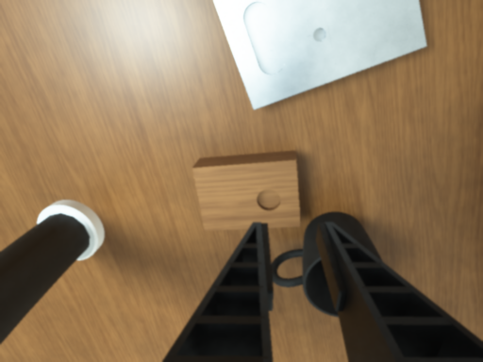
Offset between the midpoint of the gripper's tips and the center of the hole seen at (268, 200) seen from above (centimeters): 11
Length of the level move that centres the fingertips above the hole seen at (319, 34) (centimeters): 7
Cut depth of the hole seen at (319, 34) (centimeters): 1
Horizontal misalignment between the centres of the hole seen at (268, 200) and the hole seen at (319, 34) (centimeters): 18
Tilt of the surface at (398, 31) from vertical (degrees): 90
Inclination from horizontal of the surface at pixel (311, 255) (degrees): 89
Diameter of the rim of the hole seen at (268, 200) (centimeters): 3
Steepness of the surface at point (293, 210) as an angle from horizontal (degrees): 0
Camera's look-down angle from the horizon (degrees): 66
